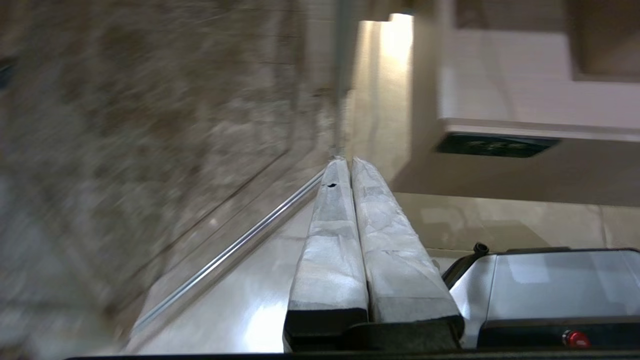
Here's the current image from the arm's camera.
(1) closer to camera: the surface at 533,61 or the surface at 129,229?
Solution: the surface at 533,61
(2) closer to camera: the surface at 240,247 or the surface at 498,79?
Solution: the surface at 498,79
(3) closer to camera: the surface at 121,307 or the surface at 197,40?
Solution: the surface at 121,307
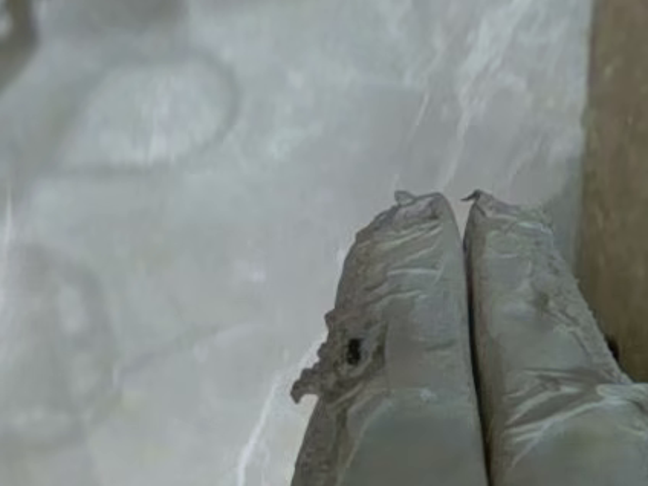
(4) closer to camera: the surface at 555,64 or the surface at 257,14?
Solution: the surface at 257,14
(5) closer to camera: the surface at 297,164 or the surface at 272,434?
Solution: the surface at 297,164
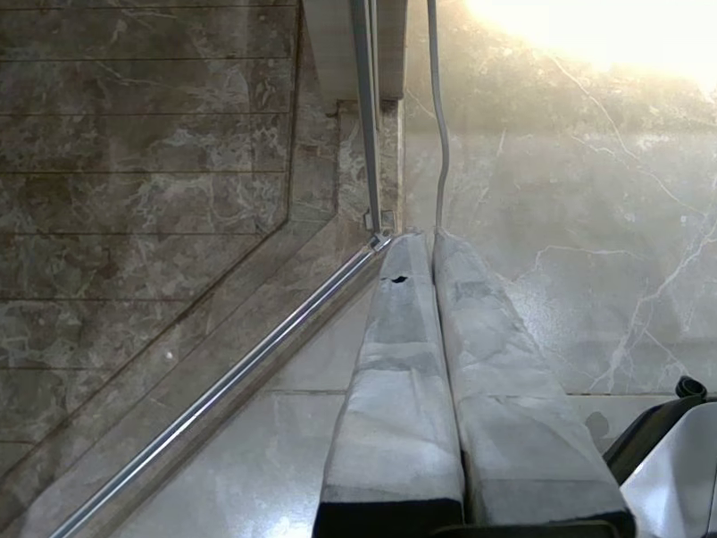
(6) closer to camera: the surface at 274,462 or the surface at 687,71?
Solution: the surface at 274,462
